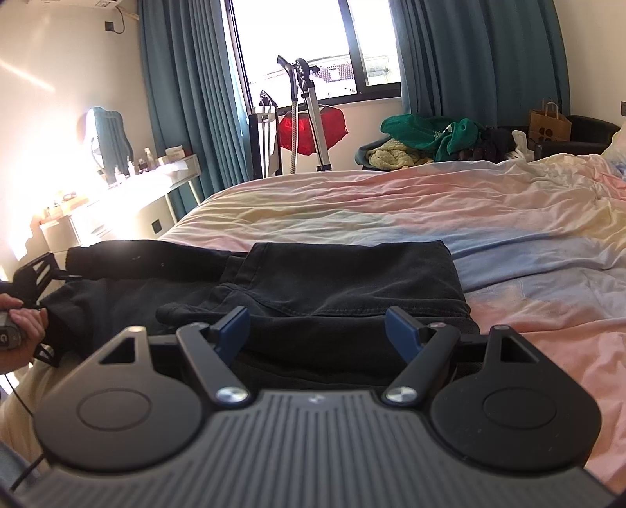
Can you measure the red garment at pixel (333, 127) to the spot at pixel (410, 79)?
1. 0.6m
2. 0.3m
1.
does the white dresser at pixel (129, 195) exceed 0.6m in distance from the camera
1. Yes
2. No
1.
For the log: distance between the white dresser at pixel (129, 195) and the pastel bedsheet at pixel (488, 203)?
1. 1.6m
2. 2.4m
1.
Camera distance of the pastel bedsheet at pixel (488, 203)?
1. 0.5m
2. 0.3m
1.
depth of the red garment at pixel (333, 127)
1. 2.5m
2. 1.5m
2.
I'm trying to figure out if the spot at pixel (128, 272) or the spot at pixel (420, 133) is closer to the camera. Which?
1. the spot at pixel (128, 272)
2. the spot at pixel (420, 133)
1.
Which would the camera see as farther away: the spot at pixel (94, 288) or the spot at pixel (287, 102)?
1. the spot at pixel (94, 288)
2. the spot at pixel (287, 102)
2.
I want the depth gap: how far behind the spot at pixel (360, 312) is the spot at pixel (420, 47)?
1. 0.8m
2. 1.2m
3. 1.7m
2.
